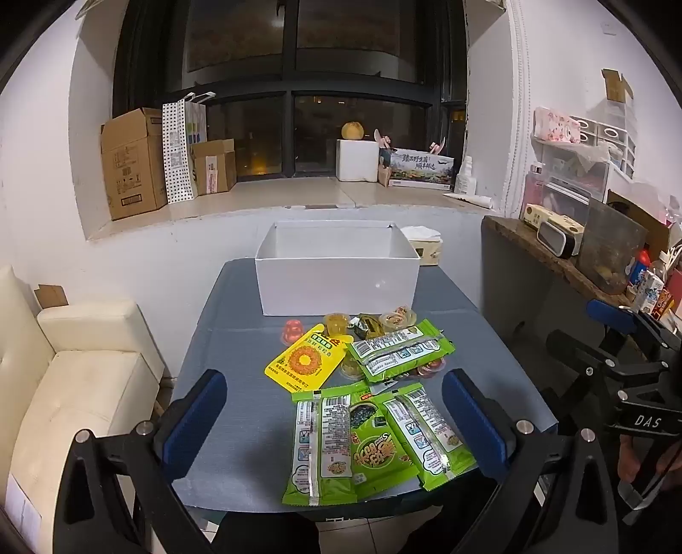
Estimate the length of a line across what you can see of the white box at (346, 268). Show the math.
Real size ≈ 28.0 cm
Edge pixels: (256, 268), (418, 268)
Size in pixels = 418 − 256 = 162 px
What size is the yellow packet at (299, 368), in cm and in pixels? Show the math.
Real size ≈ 10.2 cm
Edge pixels: (284, 388), (326, 335)
Size in pixels = √((326 − 284)² + (388 − 335)²) = 68 px
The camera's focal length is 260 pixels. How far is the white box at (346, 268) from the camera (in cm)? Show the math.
Distance from the camera = focal length × real size / size in pixels = 260 × 28.0 / 162 = 44.9 cm
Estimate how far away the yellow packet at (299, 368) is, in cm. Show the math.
Distance from the camera = focal length × real size / size in pixels = 260 × 10.2 / 68 = 39.0 cm
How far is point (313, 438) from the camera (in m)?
0.264
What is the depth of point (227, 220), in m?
0.652
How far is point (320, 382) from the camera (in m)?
0.355
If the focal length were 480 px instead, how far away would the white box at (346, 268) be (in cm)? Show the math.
Distance from the camera = focal length × real size / size in pixels = 480 × 28.0 / 162 = 83.0 cm
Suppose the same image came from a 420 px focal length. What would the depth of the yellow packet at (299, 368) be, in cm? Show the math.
Distance from the camera = focal length × real size / size in pixels = 420 × 10.2 / 68 = 63.0 cm
